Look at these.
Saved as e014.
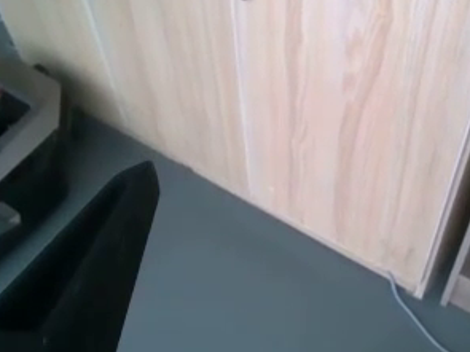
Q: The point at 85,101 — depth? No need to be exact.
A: approx. 140 centimetres
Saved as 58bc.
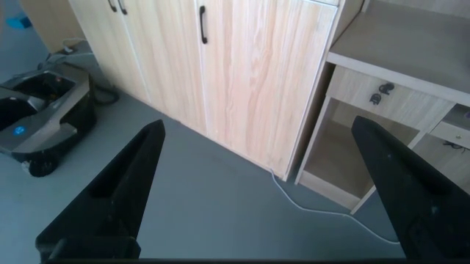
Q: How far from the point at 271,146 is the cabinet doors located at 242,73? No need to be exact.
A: approx. 33 centimetres
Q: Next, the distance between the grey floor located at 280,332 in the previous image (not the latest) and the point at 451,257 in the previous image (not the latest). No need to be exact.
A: approx. 38 centimetres
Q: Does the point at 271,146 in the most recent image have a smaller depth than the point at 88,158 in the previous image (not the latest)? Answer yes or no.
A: yes
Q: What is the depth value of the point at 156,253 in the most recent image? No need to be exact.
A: approx. 95 centimetres
